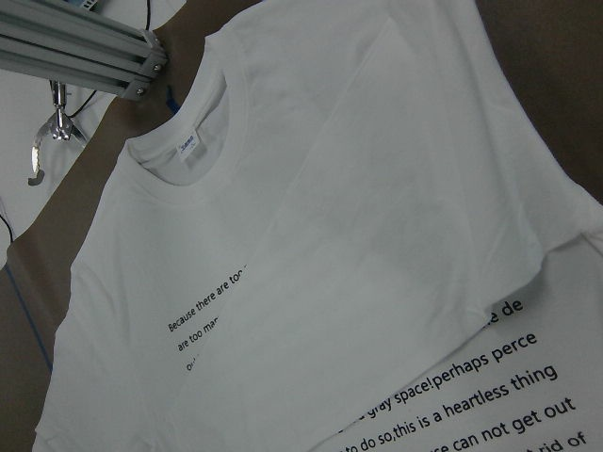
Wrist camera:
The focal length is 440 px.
Query: How do pixel (529, 393) and pixel (252, 103) compare, which is closer to the camera?
Result: Pixel (529, 393)
Query: Guess how far pixel (585, 400) is from the lens. Round it.
Result: ~11 inches
Query: What's the length of the vector from pixel (529, 393) to pixel (434, 77)? Round it.
Result: ~9 inches
Query: What distance separates pixel (247, 254) from the camera? Round it.
Result: ~16 inches
Query: Distance of pixel (471, 72) from the lens? Round it.
Result: ~12 inches
